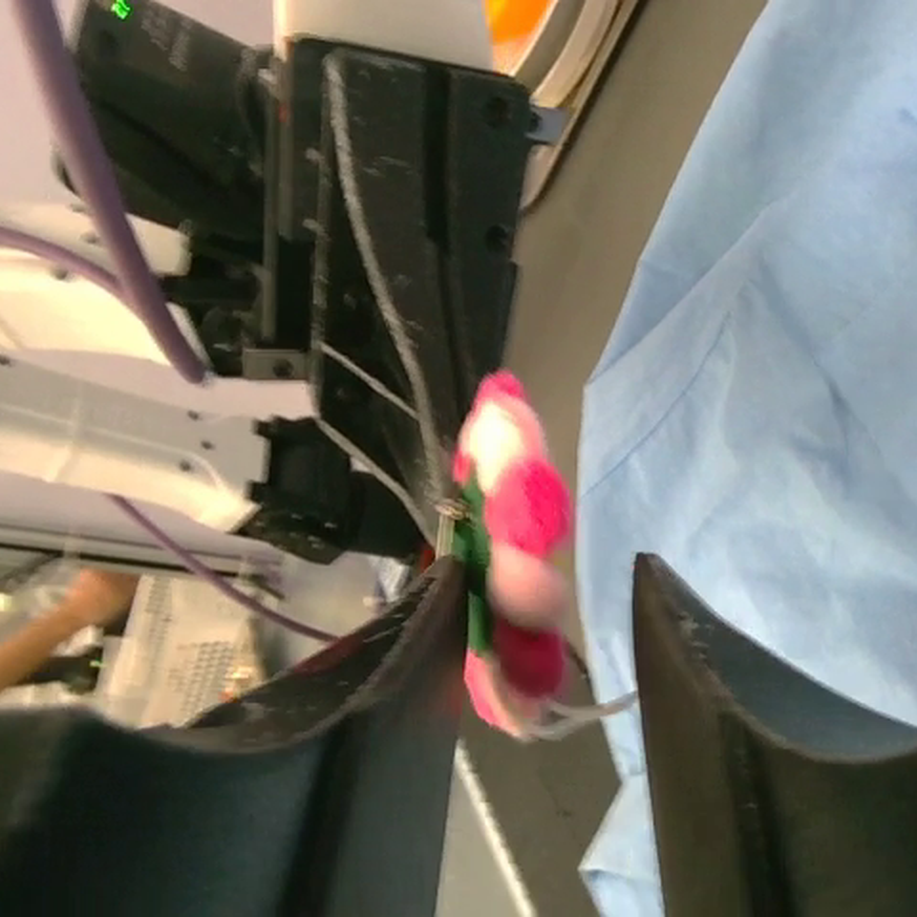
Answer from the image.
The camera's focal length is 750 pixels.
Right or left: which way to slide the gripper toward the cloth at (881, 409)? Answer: right
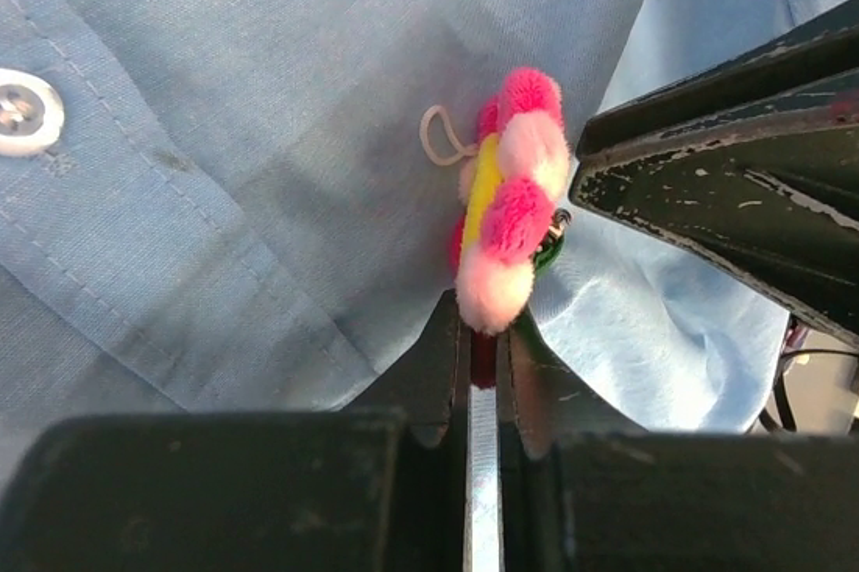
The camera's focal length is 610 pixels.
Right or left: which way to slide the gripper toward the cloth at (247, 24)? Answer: left
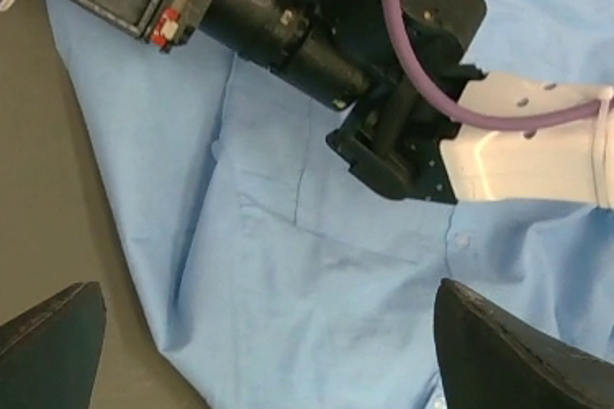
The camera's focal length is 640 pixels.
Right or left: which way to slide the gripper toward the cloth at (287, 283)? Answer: right
